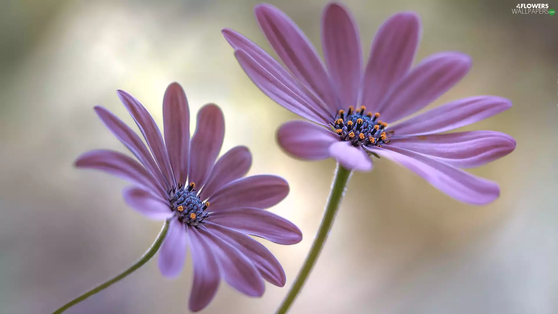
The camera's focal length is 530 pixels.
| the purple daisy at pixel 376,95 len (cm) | 7 |
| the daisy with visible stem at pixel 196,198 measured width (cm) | 5 |
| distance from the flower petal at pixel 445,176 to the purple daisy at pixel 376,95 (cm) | 3 |
